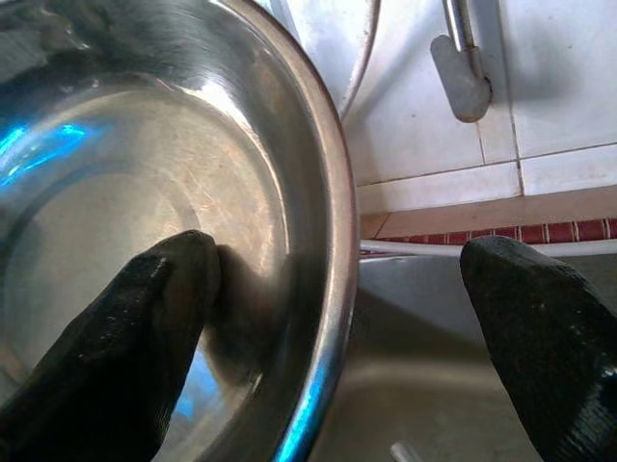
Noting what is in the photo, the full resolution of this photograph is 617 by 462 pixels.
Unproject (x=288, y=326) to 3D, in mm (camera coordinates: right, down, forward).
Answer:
(-5, 26, 97)

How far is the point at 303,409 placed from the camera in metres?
0.061

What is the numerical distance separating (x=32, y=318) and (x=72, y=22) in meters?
0.095

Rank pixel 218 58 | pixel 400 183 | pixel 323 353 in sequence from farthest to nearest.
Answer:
pixel 400 183 > pixel 218 58 > pixel 323 353

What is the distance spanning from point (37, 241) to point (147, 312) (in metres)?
0.099

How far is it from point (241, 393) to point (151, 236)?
5.4 cm

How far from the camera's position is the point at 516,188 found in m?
0.372

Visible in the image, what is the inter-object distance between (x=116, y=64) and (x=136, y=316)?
10.3 cm

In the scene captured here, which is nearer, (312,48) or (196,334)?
(196,334)

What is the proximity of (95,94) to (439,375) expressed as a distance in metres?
0.381

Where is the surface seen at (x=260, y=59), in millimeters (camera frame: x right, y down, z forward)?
(-12, -40, 93)

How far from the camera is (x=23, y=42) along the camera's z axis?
0.124 meters

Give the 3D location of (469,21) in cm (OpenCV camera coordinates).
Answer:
(12.7, -16.1, 30.7)

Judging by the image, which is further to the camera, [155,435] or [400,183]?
[400,183]

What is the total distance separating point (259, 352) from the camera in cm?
10.2

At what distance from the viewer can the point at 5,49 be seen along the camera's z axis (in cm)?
12.5

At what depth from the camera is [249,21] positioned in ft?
0.297

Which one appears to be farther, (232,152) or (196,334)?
(232,152)

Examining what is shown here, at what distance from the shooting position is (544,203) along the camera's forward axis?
0.347 m

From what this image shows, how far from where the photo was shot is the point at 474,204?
15.33 inches

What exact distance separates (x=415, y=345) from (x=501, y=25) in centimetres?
30.3

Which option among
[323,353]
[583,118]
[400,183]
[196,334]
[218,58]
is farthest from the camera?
[400,183]

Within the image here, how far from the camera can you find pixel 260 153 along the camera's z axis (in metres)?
0.110
